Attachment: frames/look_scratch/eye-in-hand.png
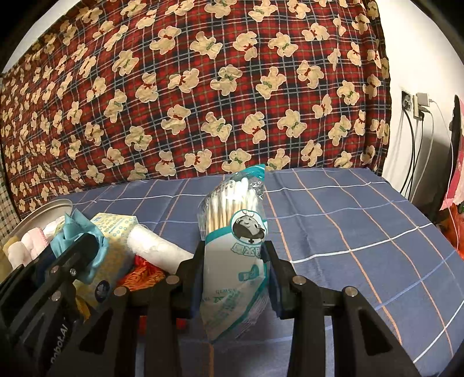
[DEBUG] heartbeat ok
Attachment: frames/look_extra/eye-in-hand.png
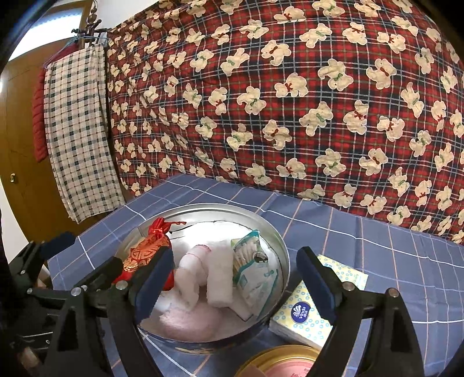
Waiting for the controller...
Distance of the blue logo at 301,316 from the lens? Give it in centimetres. 16.0 cm
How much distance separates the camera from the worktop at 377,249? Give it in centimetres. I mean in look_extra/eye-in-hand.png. 28.3 cm
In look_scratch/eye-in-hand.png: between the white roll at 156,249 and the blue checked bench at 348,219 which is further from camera The blue checked bench
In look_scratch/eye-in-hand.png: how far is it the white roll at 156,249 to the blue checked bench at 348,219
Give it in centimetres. 28.4 cm
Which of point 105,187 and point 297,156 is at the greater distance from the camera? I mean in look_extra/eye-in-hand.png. Point 105,187
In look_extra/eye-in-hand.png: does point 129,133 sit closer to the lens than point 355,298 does No
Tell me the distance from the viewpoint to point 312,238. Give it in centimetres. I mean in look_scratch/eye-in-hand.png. 22.8 cm
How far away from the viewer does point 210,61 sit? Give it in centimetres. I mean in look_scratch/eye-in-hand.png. 30.6 cm
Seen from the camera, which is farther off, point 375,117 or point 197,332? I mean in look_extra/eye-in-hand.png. Point 375,117
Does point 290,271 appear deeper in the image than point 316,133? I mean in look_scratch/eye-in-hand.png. No
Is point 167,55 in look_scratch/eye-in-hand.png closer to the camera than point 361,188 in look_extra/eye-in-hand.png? Yes
